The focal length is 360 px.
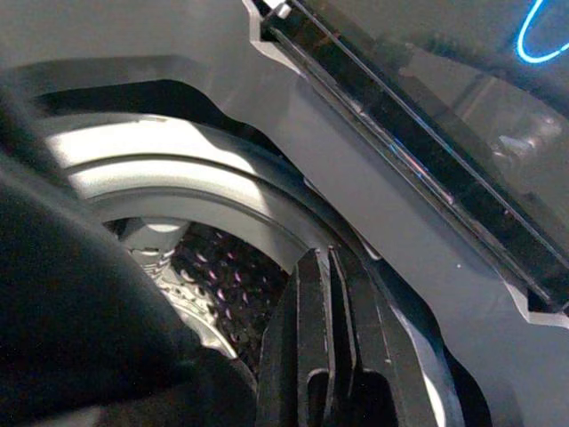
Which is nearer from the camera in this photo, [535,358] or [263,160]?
[535,358]

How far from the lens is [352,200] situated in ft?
0.939

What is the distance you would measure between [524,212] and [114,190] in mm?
315

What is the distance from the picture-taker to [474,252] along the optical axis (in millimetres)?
247

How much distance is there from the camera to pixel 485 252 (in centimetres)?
24.5

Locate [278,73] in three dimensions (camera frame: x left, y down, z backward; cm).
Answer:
(0.4, -10.3, -27.4)

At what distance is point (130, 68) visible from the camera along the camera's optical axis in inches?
9.50

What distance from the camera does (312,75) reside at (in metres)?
0.274

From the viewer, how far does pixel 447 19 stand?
0.237 metres

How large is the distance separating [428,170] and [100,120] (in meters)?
0.242

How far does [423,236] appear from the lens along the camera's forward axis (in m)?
0.261

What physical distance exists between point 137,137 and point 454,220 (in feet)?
0.830

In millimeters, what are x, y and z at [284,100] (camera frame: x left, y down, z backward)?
(0, -84, -283)

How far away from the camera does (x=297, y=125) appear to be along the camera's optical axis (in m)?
0.289

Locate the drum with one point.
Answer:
[204,276]

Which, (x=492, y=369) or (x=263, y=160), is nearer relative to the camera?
(x=492, y=369)

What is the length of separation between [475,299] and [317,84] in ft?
0.640
